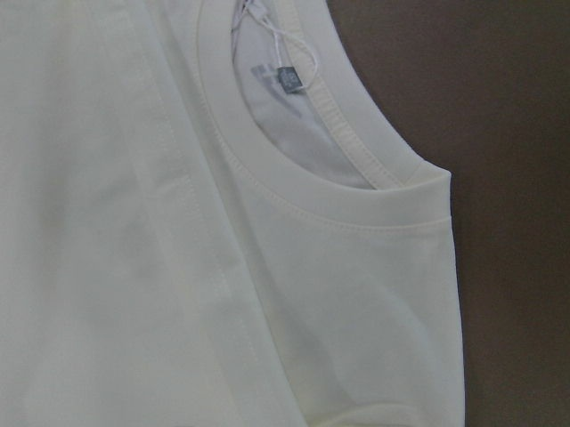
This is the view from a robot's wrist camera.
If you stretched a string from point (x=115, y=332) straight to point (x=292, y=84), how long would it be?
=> 175 millimeters.
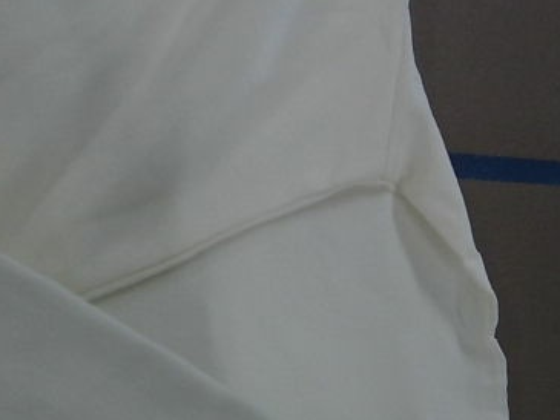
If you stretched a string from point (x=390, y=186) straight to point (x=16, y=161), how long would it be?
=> 123 millimeters.
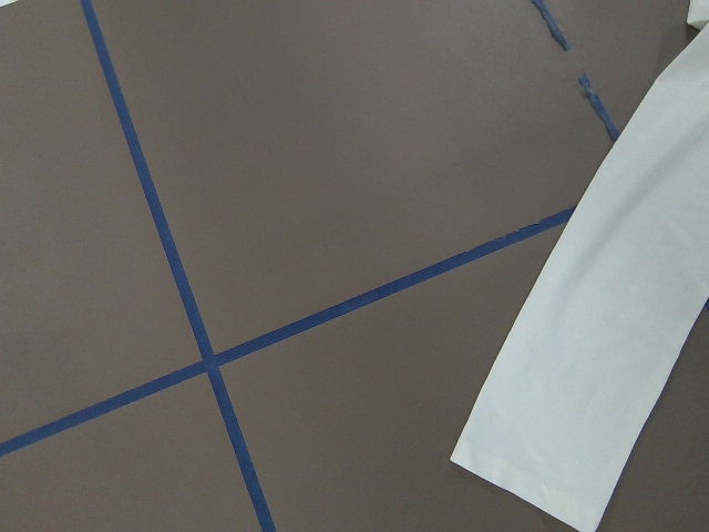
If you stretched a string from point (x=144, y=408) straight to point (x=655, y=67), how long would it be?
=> 541 millimeters.
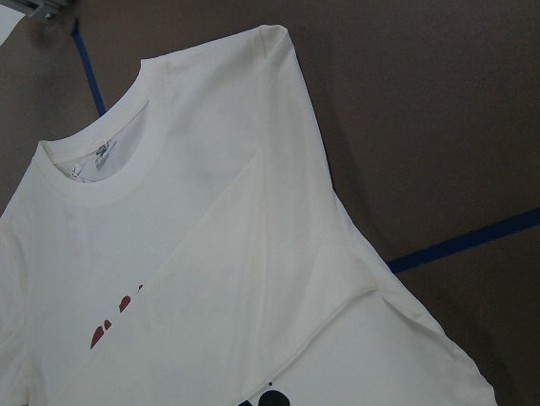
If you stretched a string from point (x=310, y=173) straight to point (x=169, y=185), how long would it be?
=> 143 millimeters.
